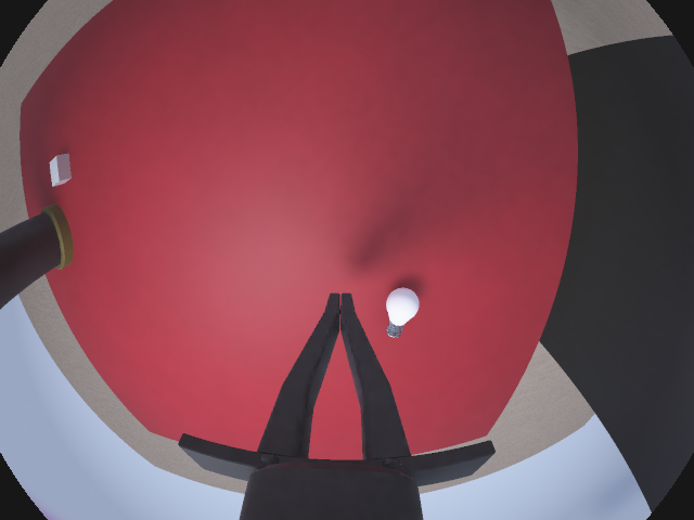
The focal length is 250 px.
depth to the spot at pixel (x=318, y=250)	19 centimeters
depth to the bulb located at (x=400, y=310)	18 centimeters
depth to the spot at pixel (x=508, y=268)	20 centimeters
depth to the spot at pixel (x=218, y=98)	14 centimeters
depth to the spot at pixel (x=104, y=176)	15 centimeters
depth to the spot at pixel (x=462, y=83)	14 centimeters
